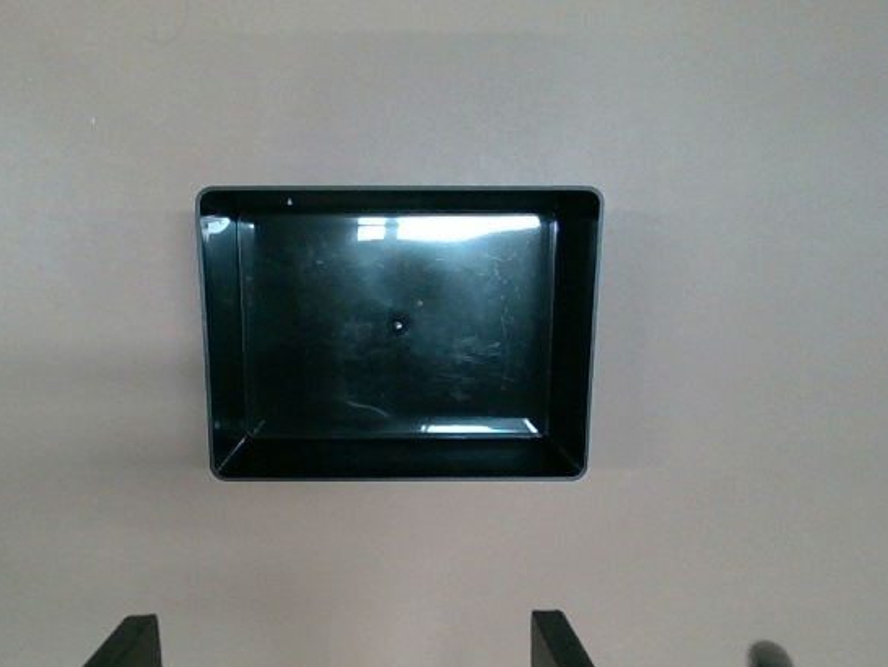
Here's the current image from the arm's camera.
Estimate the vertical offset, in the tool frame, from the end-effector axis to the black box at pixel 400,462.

0.053 meters down

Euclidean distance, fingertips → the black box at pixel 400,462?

approx. 0.420 meters

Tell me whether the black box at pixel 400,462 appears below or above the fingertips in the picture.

above

